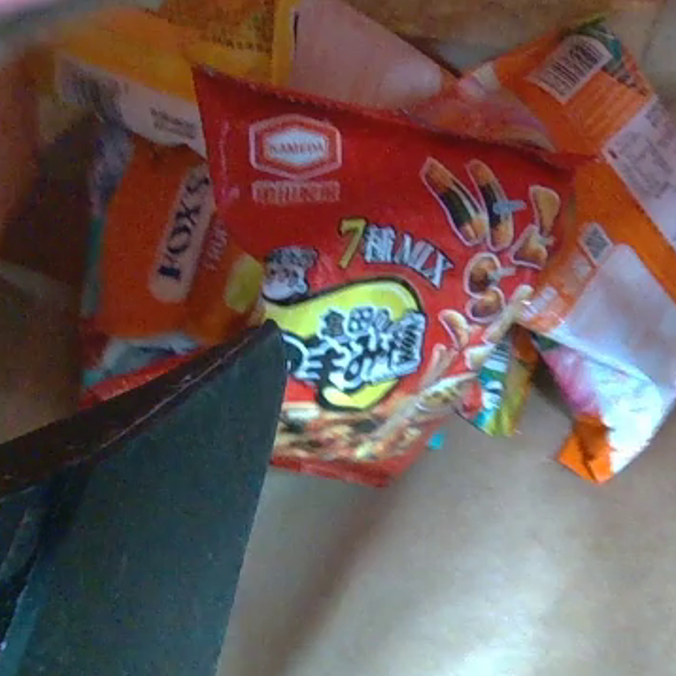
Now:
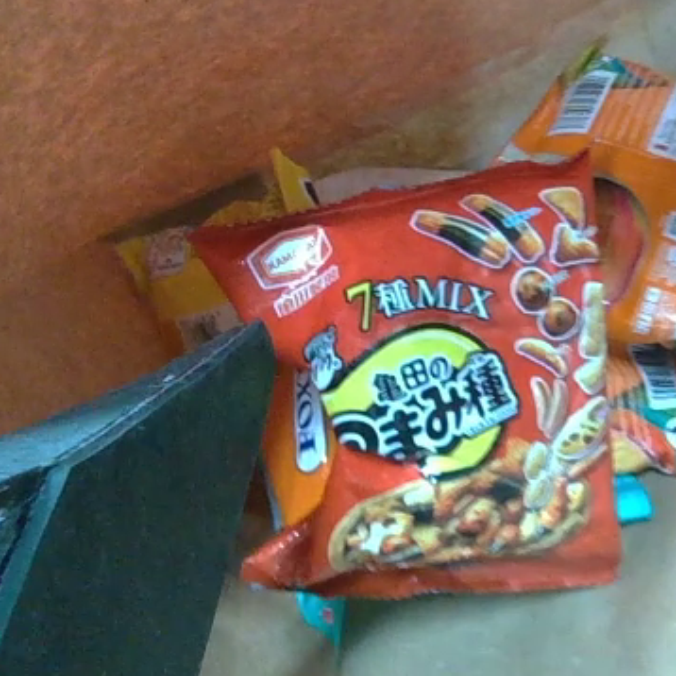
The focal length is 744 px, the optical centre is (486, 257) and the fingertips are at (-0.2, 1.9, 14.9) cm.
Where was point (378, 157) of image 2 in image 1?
out of view
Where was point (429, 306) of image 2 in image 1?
[402, 263]
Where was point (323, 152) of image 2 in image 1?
out of view
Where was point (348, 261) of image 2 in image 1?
[351, 185]
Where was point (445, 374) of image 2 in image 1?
[381, 325]
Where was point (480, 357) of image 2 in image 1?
[412, 316]
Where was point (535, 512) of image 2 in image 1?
[373, 442]
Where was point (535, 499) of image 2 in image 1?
[380, 433]
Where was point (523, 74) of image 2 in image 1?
out of view
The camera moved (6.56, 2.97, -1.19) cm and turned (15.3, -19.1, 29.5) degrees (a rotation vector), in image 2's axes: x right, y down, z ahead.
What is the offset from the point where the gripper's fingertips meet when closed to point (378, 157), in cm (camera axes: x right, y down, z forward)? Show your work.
Match in image 1: out of view, so can't triangulate
Depth ≈ 31.5 cm
Right of the camera = (x - centre x) · depth / focal length = (378 - 486) · 31.5 / 744 = -4.6 cm
Down from the camera = (y - centre y) · depth / focal length = (157 - 257) · 31.5 / 744 = -4.2 cm
From the fingertips = (right, down, depth) - fingertips = (-4.6, -4.2, 31.5) - (-0.2, 1.9, 14.9) = (-4.4, -6.1, 16.6) cm
Would closing now pinch that exact spot? no
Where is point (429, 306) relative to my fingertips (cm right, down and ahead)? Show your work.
Match in image 1: (402, 263)
Lens distortion: small
With the camera's turn undone = (402, 263) rotated by (-15.3, 19.1, -29.5) degrees = (713, 440)
Parallax in x = 713 - 429 = 284 px
Pixels from centre = 713 - 486 = 227 px
Depth = (focal length · move right - pixels from centre · move ahead) / parallax = (744 · 6.56 - 227 · (-1.19)) / 284 = (4880.64 - (-270.13)) / 284 = 5150.77 / 284 = 18.1 cm
Right of the camera = (x - centre x) · depth / focal length = (429 - 486) · 18.1 / 744 = -1.4 cm
Down from the camera = (y - centre y) · depth / focal length = (306 - 257) · 18.1 / 744 = 1.2 cm
From the fingertips = (right, down, depth) - fingertips = (-1.4, 1.2, 18.1) - (-0.2, 1.9, 14.9) = (-1.2, -0.7, 3.2) cm
Would closing now pinch that exact spot? no
